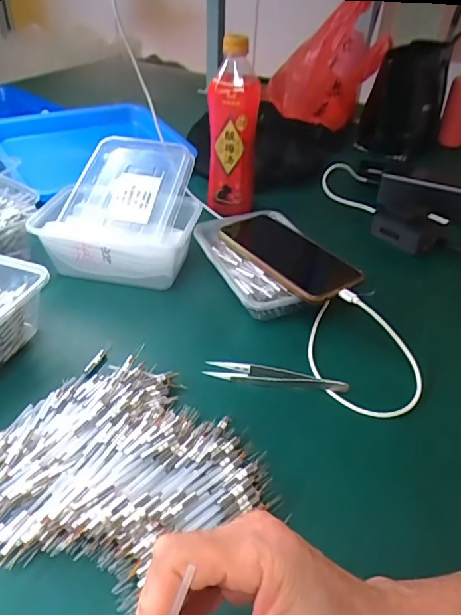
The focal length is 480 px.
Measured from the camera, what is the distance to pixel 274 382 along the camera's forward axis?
424 millimetres

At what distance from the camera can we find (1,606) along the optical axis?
28.2cm

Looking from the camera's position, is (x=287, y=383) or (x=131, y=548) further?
(x=287, y=383)

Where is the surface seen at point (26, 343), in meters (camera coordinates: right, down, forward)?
(-0.198, 0.035, 0.467)

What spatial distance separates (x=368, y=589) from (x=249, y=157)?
0.54m

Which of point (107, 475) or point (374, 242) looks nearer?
point (107, 475)

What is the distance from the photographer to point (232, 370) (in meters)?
0.44

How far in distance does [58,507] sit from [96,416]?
71 mm

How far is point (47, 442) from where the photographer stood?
35.4 centimetres

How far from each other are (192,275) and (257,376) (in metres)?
0.17

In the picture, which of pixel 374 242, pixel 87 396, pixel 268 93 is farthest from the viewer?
pixel 268 93

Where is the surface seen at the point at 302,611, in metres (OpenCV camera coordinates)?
(0.028, 0.119, 0.188)

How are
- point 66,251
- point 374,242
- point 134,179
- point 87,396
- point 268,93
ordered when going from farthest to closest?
point 268,93, point 374,242, point 134,179, point 66,251, point 87,396

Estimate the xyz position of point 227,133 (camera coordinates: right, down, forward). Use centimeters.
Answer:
(-0.4, -22.0, 61.0)

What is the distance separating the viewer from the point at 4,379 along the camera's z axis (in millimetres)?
452

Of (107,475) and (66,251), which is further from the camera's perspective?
(66,251)

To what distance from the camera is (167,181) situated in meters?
0.57

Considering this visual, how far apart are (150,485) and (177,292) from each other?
26.2 centimetres

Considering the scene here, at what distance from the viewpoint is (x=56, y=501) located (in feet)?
1.03

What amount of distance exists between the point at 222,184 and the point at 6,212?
0.888 feet

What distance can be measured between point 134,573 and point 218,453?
0.306 ft

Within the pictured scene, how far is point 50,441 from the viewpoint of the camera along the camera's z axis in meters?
0.35

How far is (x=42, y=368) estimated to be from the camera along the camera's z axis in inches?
19.27
